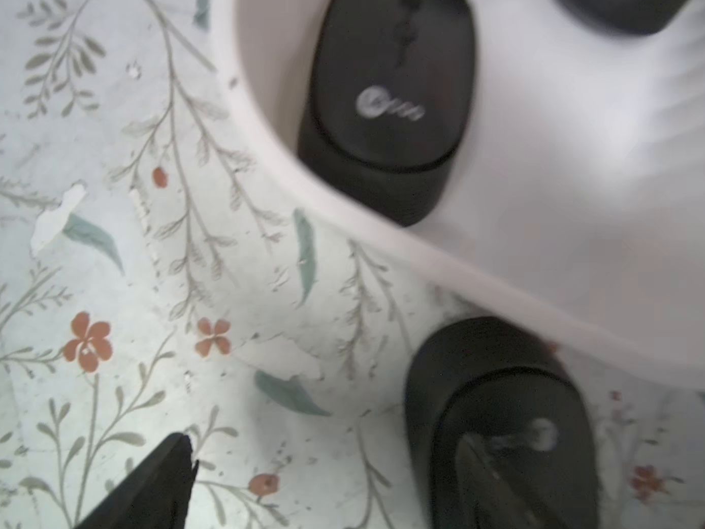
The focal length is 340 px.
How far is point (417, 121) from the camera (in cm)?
11.0
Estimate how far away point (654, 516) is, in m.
0.13
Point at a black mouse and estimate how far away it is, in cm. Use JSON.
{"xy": [391, 80], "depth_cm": 11.1}
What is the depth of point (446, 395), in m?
0.11
